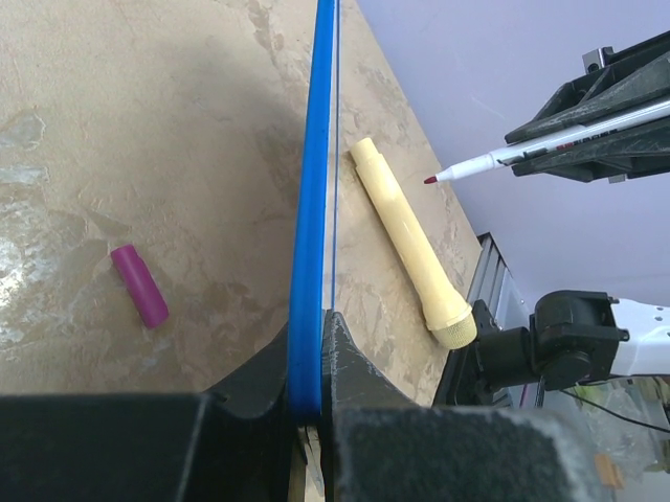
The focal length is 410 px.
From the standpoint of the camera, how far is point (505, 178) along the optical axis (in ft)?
2.167

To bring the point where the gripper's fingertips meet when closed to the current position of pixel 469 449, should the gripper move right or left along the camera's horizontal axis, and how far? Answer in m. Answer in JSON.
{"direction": "right", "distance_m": 0.018}

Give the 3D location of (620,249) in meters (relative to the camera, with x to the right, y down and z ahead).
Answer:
(0.443, -0.008, 0.643)

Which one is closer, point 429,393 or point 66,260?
point 66,260

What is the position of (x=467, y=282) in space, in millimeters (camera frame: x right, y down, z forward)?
(176, 40, 571)

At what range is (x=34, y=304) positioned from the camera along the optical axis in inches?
6.56

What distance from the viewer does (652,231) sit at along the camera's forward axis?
613 millimetres

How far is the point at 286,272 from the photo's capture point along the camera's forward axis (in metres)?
0.290

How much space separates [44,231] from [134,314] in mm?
53

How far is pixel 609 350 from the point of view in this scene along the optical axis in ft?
1.260

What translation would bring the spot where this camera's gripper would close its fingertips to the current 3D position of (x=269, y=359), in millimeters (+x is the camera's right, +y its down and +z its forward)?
(-9, 0, -53)

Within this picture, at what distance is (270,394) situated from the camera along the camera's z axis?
0.244ft

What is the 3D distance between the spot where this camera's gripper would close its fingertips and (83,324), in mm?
110

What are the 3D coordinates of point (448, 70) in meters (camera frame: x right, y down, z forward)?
(0.163, -0.281, 0.620)

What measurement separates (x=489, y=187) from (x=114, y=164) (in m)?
0.591

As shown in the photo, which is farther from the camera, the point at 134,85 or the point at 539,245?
the point at 539,245

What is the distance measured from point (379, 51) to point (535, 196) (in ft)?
1.096

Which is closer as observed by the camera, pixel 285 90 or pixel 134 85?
pixel 134 85

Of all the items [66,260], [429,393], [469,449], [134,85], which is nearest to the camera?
[469,449]

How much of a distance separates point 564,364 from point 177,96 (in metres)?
0.411

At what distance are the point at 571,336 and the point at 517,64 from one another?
0.406 metres

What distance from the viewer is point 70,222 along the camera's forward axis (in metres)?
0.188

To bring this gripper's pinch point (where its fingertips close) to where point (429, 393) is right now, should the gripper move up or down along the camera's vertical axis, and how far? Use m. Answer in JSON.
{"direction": "down", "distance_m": 0.110}

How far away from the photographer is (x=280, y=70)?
37.1 cm

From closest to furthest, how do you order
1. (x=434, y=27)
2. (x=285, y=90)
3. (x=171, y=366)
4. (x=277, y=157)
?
(x=171, y=366), (x=277, y=157), (x=285, y=90), (x=434, y=27)

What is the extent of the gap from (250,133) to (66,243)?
0.164 meters

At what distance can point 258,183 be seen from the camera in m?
0.298
